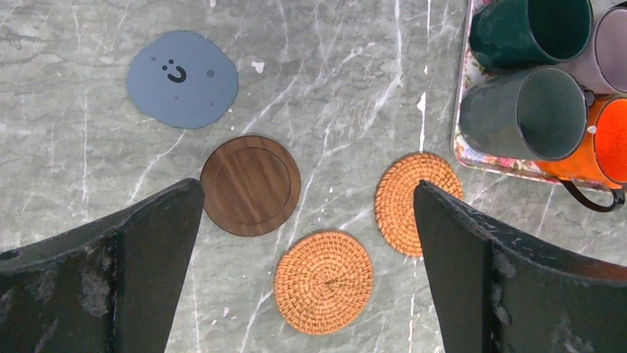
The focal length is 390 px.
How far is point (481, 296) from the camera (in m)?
0.086
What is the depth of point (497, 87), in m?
0.376
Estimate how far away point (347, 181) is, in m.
0.384
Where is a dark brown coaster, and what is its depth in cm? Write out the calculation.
Position in the image: (250, 173)
Edges: (245, 136), (257, 235)
Apparent size = sqrt((257 - 245)^2 + (235 - 136)^2) = 100 px
Physical size: about 8.9 cm
Depth = focal length * physical size / apparent size = 390 * 8.9 / 100 = 34.7 cm
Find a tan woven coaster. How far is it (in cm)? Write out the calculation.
Position in the image: (323, 276)
Edges: (286, 320), (361, 245)
Apparent size = sqrt((361 - 286)^2 + (320 - 245)^2) = 106 px
Physical size: about 9.9 cm
Depth = focal length * physical size / apparent size = 390 * 9.9 / 106 = 36.4 cm
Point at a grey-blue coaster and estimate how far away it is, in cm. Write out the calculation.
Position in the image: (184, 73)
Edges: (146, 46), (218, 118)
Apparent size = sqrt((218 - 146)^2 + (118 - 46)^2) = 102 px
Physical size: about 8.4 cm
Depth = focal length * physical size / apparent size = 390 * 8.4 / 102 = 32.1 cm
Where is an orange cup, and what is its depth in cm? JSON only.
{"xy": [608, 160], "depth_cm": 41.3}
